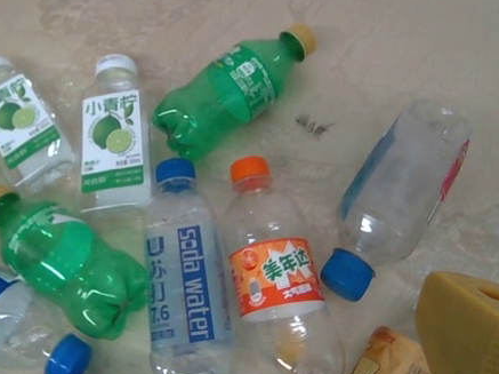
If a cloth is pulled across the picture starting from the left edge, which gets covered first: the soda bottle @ (187, 287) or the blue-capped bottle @ (401, 184)?
the soda bottle
If this photo were flipped top to bottom, would the blue-capped bottle @ (401, 184) appear to the left or right of the soda bottle @ (187, 287)?
right
